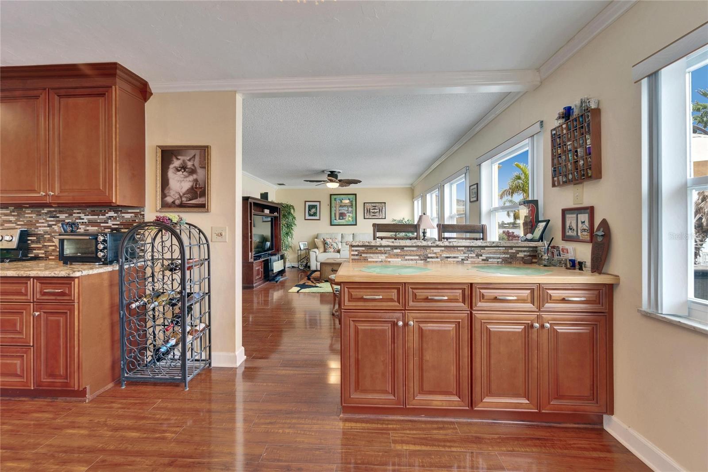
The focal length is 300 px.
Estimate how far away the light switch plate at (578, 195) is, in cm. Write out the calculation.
Edge pixels: (577, 184), (578, 204)
Actual size ~ 14.3 cm
Size in the image = sqrt((578 - 577)**2 + (204 - 184)**2) = 20 px
Distance = focal length * actual size / size in the image = 300 * 14.3 / 20 = 214.5 cm
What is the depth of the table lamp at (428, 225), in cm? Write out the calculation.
Edge pixels: (423, 212), (430, 240)
Actual size ~ 38.5 cm
Size in the image = sqrt((430 - 423)**2 + (240 - 212)**2) = 29 px
Distance = focal length * actual size / size in the image = 300 * 38.5 / 29 = 398.3 cm
